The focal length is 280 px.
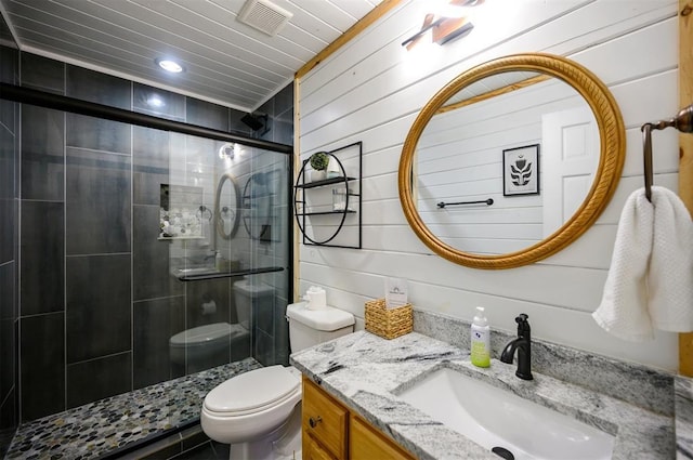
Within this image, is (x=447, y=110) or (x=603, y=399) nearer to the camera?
(x=603, y=399)

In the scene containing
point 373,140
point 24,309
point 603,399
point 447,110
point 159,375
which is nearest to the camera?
point 603,399

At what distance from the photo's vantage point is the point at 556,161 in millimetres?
845

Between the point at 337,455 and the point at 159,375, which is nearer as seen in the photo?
the point at 337,455

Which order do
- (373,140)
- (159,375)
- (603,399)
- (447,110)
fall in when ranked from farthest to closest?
(159,375)
(373,140)
(447,110)
(603,399)

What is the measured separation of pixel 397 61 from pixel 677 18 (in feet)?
2.89

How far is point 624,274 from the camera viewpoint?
1.84 feet

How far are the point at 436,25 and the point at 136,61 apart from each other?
75.8 inches

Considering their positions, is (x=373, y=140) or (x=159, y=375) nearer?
(x=373, y=140)

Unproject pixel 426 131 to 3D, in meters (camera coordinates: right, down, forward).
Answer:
(0.33, -0.41, 1.18)

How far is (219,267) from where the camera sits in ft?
7.02

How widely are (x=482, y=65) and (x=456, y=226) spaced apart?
1.89 feet

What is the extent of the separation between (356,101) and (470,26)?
2.05 feet

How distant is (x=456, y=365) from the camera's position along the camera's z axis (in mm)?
920

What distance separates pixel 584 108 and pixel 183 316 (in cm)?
261

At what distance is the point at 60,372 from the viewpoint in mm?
1843

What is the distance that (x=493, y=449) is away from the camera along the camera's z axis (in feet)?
2.51

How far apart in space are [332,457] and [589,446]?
654 millimetres

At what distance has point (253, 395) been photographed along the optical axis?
1.41 m

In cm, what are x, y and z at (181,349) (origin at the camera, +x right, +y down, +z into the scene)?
(-124, 89, 212)

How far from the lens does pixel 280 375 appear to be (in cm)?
159

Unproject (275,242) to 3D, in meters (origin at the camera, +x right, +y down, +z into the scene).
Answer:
(-0.54, 0.10, 2.14)

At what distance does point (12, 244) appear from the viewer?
1626 mm
